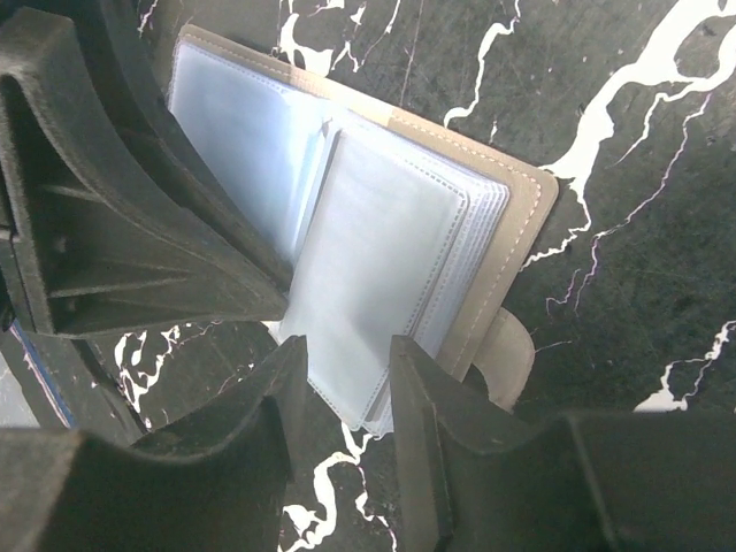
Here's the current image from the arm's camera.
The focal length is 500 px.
<question>At what distance from the camera does the card holder located at (245, 127) appear, in meters?</question>
<answer>0.184m</answer>
<question>Let me know the depth of the surface at (214, 347). Answer in meters.</question>
<answer>0.245m</answer>
<question>In terms of distance to the camera, which is greater: the surface at (577, 98) or the surface at (83, 340)?</question>
<answer>The surface at (83, 340)</answer>
<question>closest to cam between the surface at (727, 129) and the surface at (636, 405)?</question>
<answer>The surface at (727, 129)</answer>
<question>What's the camera's distance to the surface at (572, 190), in meters?</question>
<answer>0.135m</answer>
<question>Does the gap between the lens and the surface at (437, 284) exceed 0.06m? Answer yes or no.</question>
<answer>Yes</answer>
